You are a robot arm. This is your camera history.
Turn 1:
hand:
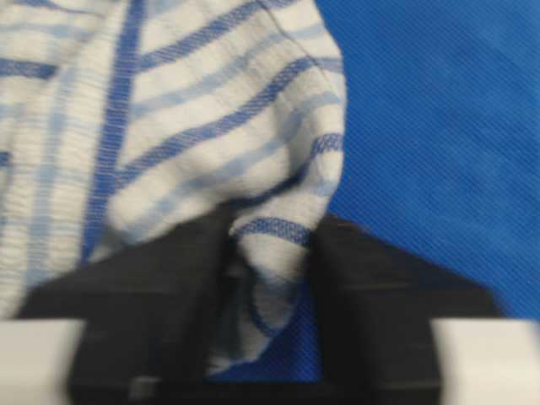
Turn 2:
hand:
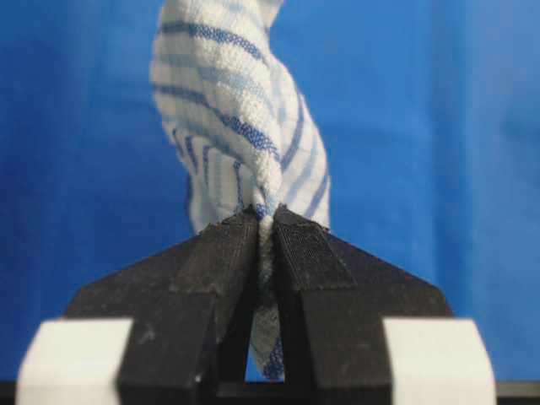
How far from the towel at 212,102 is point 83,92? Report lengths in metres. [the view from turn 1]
0.032 m
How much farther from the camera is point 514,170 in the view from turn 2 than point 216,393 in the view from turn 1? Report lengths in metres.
0.319 m
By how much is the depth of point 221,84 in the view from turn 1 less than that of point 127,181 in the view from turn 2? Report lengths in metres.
0.253 m
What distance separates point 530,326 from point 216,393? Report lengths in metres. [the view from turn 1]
0.052 m
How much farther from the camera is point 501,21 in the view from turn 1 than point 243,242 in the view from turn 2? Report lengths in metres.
0.042 m
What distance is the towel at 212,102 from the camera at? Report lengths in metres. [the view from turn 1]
0.140 m
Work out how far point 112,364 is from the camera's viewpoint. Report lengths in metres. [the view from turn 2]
0.071 m
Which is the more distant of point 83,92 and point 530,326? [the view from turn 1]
point 83,92
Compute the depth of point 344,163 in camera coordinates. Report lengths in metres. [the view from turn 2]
0.401 m
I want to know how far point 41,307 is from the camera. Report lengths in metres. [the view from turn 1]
0.091 m
